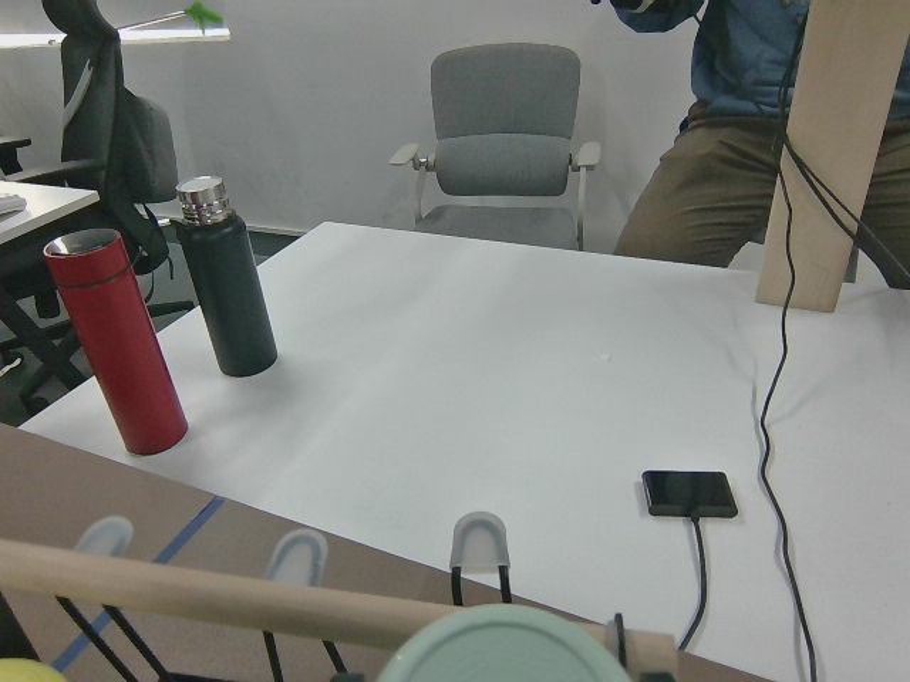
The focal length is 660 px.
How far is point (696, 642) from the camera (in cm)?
47.2
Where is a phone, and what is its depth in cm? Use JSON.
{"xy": [690, 492], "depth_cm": 57.8}
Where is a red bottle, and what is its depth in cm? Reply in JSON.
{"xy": [115, 343], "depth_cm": 61.4}
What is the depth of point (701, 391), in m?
0.716
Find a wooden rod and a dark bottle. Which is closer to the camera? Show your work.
Wooden rod: pixel (286, 604), depth ≈ 20.4 cm
Dark bottle: pixel (229, 284), depth ≈ 73.3 cm
Depths: 20.4 < 73.3
Closer to the camera: wooden rod
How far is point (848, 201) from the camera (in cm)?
76.8
